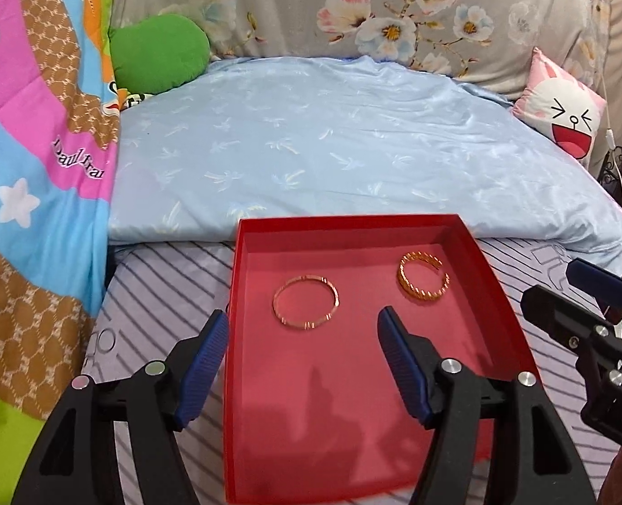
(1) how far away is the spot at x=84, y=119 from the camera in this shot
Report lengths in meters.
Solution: 0.314 meters
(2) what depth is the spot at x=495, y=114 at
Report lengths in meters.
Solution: 0.662 meters
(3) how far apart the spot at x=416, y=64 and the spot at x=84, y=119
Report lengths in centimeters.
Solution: 103.6 centimeters
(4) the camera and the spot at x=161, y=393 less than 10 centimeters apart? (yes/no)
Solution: yes
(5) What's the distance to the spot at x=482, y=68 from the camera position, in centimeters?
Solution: 74.3 centimeters
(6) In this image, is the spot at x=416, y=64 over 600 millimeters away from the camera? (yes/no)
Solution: yes
